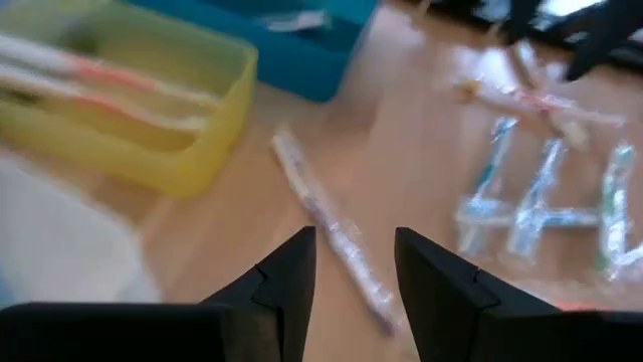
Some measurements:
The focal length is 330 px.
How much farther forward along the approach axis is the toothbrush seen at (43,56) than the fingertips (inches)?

~6.1 in

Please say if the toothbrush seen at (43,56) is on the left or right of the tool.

left

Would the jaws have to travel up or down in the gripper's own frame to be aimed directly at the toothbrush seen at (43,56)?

up

